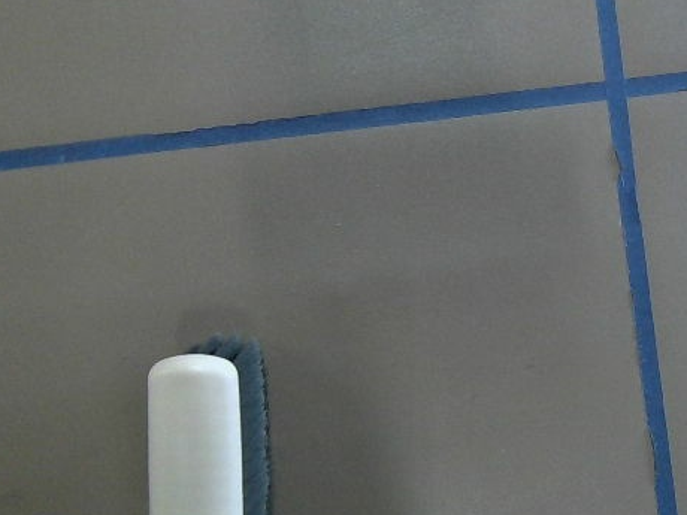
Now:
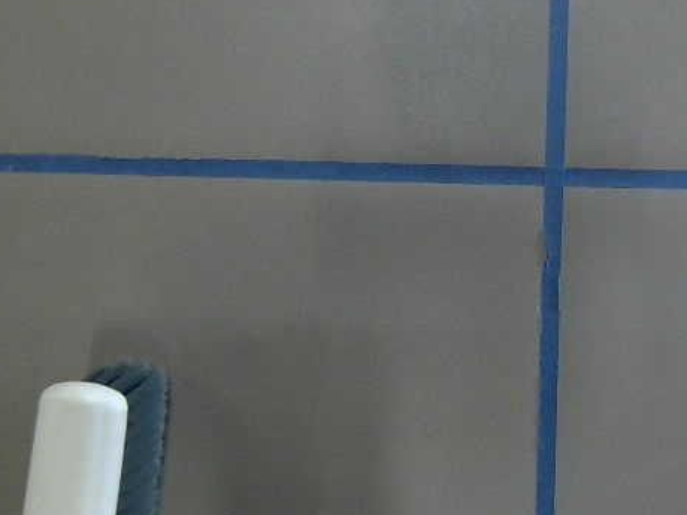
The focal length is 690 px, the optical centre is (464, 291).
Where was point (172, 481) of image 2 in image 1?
[280, 450]
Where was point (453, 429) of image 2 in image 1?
[553, 356]
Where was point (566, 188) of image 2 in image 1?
[630, 99]
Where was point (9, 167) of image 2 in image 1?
[62, 159]
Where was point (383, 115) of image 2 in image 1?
[434, 52]
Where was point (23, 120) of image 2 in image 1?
[68, 108]
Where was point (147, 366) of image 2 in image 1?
[238, 337]
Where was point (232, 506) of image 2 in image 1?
[344, 466]
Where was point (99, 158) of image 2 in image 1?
[153, 136]
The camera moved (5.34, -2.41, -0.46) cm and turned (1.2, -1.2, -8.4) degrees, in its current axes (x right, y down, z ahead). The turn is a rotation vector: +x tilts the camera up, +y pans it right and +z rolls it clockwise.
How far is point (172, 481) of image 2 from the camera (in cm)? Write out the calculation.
In image 1: (280, 450)
Lens distortion: small
With the camera's turn undone = (280, 450) rotated by (-1.2, 1.2, 8.4) degrees = (272, 437)
Disparity in x = 272 - 172 = 100 px
Pixels from centre = 272 - 464 = -192 px
Depth = (focal length * move right - pixels from centre * move ahead) / disparity = (690 * 5.34 - (-192) * (-0.46)) / 100 = (3684.6 - 88.32) / 100 = 3596.28 / 100 = 36.0 cm
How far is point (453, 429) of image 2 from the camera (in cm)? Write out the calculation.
In image 1: (553, 356)
Lens distortion: small
With the camera's turn undone = (553, 356) rotated by (-1.2, 1.2, 8.4) degrees = (556, 384)
Disparity in x = 556 - 453 = 103 px
Pixels from centre = 556 - 464 = 92 px
Depth = (focal length * move right - pixels from centre * move ahead) / disparity = (690 * 5.34 - 92 * (-0.46)) / 103 = (3684.6 - (-42.32)) / 103 = 3726.92 / 103 = 36.2 cm
